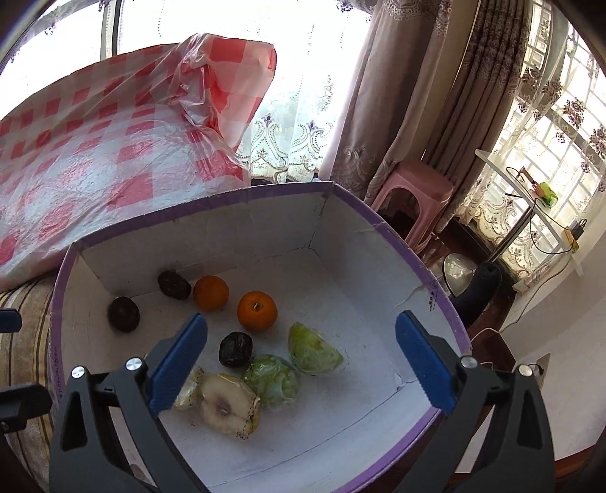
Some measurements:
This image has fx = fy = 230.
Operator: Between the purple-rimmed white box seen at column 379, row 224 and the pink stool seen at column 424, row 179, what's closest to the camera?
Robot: The purple-rimmed white box is nearer.
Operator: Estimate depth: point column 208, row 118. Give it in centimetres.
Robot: It's roughly 29.2 centimetres from the lens.
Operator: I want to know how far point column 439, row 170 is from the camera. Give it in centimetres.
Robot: I'd say 116.2 centimetres.
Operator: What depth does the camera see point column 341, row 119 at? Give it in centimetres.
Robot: Estimated at 92.9 centimetres.
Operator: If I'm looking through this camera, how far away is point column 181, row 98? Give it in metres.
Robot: 0.349 metres or so.
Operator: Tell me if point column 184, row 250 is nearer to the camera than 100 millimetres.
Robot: no
